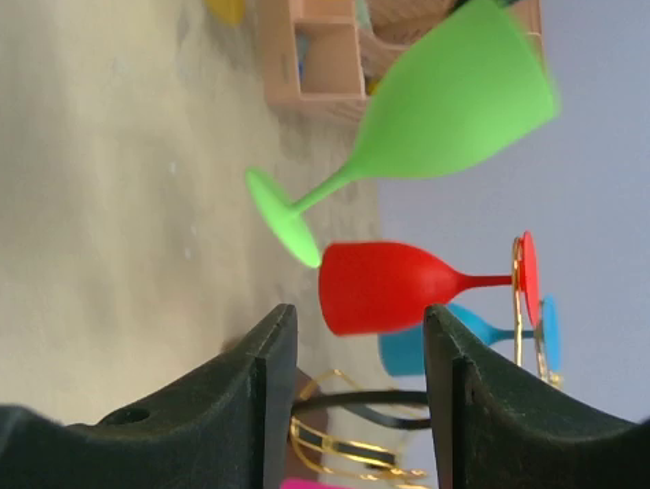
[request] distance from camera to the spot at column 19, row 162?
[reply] 331 millimeters
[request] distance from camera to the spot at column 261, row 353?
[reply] 105 millimeters
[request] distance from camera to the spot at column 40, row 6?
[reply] 352 millimeters
